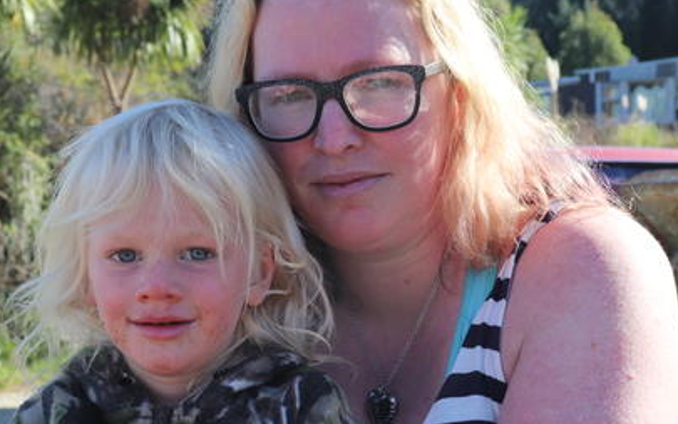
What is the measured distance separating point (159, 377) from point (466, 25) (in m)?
0.80

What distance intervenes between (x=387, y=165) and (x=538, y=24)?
7739cm

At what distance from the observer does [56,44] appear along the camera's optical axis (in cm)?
1557

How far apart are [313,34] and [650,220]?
2.12 meters

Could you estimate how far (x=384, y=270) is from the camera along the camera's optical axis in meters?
2.06

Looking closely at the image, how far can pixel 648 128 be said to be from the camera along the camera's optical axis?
32.7 meters

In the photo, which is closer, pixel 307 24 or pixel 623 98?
pixel 307 24

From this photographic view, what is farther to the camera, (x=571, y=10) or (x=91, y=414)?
(x=571, y=10)

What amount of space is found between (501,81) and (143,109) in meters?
0.64

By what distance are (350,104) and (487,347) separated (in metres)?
0.46

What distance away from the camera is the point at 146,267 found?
1.87 meters

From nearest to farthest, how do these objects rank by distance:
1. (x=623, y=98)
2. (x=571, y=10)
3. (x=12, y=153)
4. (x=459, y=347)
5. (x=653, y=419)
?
(x=653, y=419) < (x=459, y=347) < (x=12, y=153) < (x=623, y=98) < (x=571, y=10)

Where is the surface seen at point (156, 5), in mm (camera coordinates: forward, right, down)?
(14657, -2328, -2623)

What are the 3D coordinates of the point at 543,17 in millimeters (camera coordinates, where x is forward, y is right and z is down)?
(77935, 13583, -12916)

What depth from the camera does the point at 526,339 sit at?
65.5 inches

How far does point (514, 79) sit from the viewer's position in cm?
221

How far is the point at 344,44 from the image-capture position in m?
1.89

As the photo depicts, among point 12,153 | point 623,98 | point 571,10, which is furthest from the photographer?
point 571,10

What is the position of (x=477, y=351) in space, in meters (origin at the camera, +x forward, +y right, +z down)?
(1.75, 0.21, 0.21)

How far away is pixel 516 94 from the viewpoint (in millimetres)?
2081

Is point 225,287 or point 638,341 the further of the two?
point 225,287

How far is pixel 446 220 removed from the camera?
1.98m

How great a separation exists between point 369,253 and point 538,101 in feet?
2.18
